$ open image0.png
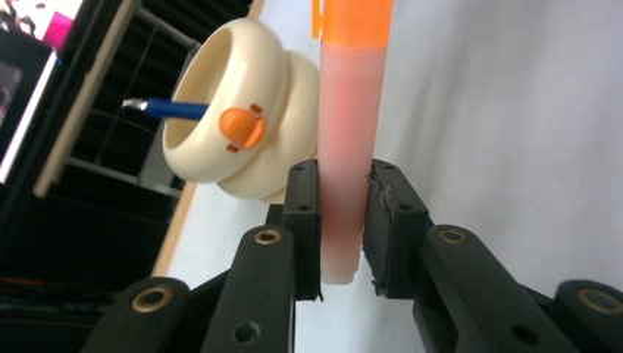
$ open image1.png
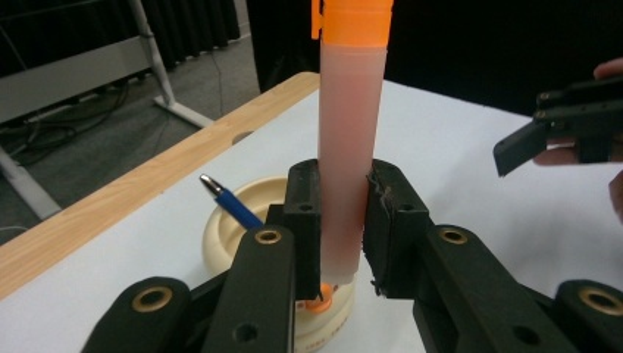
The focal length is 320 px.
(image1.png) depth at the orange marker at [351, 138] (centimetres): 8.5
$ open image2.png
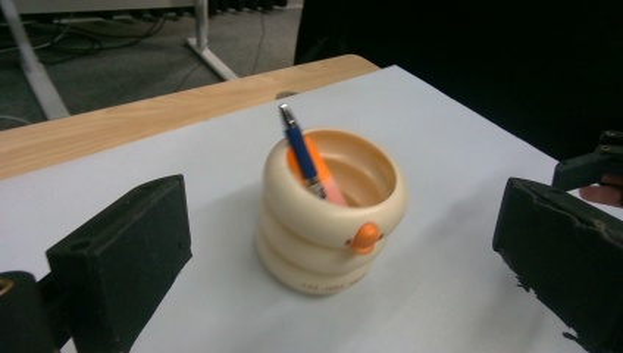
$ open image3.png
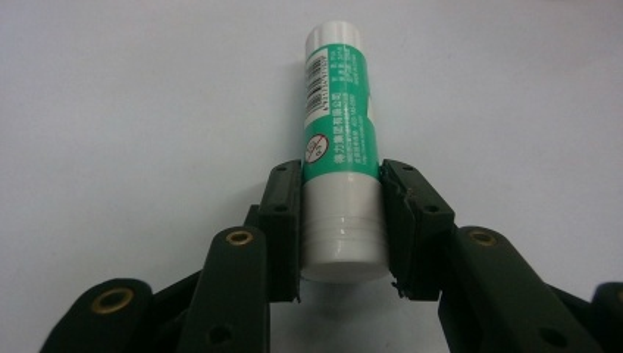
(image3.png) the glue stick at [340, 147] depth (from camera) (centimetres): 8.5
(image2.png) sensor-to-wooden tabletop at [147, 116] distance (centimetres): 39.5
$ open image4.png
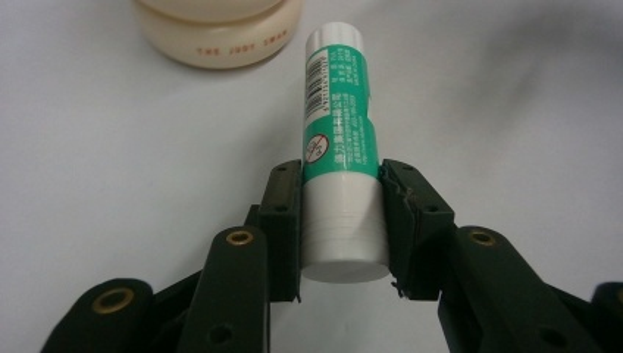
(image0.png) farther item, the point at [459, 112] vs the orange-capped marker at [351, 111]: point at [459, 112]
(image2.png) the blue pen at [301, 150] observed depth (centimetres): 21.9
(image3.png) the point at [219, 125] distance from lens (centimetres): 13.3
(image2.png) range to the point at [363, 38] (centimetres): 140.7
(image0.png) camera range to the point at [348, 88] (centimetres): 7.9
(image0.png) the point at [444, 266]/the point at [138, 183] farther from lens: point at [138, 183]
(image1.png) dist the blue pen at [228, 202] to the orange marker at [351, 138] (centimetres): 13.5
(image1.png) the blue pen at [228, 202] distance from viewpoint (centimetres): 20.2
